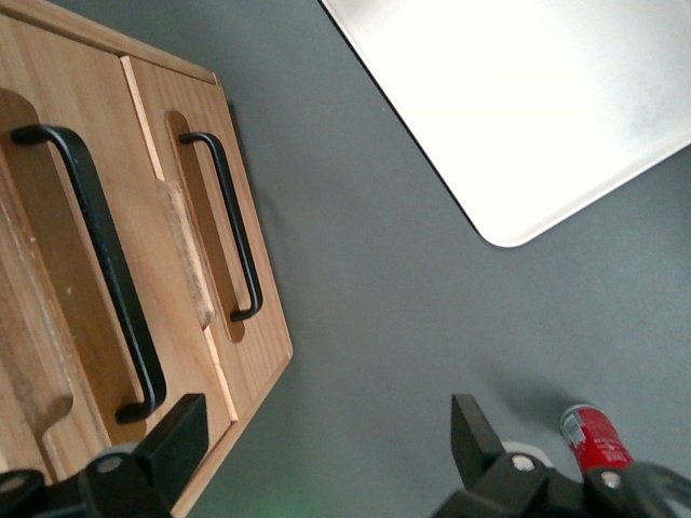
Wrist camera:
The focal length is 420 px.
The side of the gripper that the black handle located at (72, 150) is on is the left.
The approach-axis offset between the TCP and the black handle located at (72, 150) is 0.06 m.
